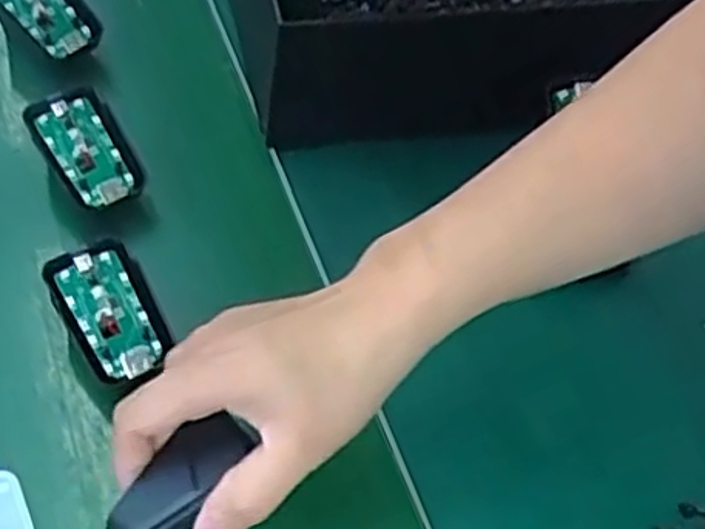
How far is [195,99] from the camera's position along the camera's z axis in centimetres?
63.3

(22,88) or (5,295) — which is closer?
(5,295)

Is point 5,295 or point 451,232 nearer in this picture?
point 451,232

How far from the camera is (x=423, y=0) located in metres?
0.517

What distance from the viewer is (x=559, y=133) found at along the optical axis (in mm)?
372

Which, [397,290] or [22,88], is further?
[22,88]

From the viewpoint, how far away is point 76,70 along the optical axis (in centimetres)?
57.7

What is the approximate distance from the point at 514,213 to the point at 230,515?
0.152 metres

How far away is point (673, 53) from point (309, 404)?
189mm

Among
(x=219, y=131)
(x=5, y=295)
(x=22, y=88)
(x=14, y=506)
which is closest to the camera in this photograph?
(x=14, y=506)

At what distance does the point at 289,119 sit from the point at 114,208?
0.106 m

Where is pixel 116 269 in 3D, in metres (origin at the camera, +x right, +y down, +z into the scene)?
(-0.114, 0.002, 0.445)

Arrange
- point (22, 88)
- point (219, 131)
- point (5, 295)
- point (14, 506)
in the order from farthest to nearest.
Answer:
point (219, 131) > point (22, 88) > point (5, 295) > point (14, 506)

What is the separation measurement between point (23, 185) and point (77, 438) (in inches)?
6.51

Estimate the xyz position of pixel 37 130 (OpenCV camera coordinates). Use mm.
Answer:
(-167, -71, 491)

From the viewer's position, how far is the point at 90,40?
0.562m

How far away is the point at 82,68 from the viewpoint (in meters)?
0.577

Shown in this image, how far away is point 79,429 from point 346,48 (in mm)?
232

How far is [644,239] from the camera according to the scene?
0.381m

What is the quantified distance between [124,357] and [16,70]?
25.1 cm

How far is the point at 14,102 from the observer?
56.4 centimetres

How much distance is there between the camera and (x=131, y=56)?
0.603m

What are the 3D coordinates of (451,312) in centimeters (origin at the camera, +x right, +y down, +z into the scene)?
(3.6, 1.8, 35.4)
